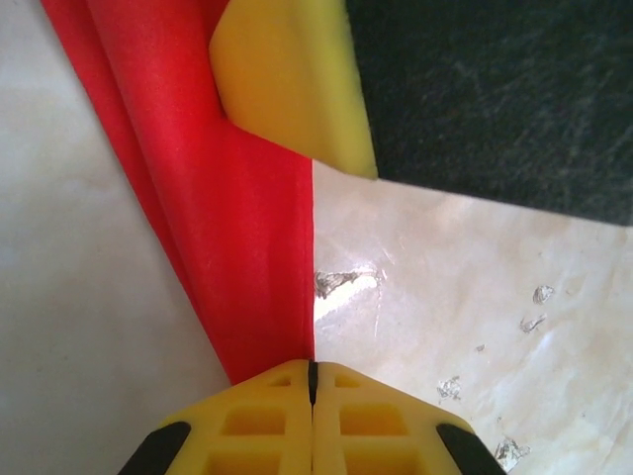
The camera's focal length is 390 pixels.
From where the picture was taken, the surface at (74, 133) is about 7.1 cm away.
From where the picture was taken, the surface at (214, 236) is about 8.2 cm away.
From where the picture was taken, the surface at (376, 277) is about 10.2 cm away.
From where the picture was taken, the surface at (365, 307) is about 10.1 cm away.
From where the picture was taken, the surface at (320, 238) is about 9.4 cm away.
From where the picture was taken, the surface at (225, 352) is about 8.6 cm away.
